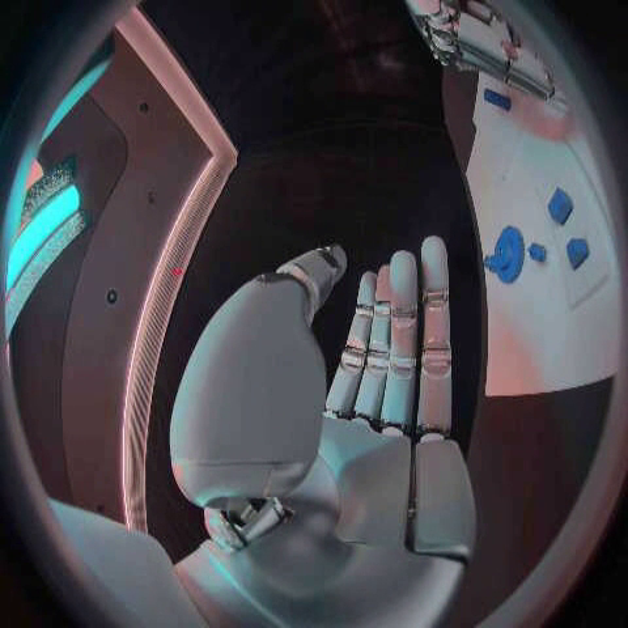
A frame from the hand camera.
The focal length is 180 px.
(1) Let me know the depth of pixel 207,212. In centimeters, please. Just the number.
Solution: 135.0
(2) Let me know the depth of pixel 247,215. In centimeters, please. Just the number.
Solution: 103.5
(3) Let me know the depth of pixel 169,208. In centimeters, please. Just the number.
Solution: 114.8
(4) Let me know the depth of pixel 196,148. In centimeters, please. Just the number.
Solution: 115.9
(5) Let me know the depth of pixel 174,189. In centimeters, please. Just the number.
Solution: 113.5
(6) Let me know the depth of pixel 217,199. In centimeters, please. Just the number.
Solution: 132.6
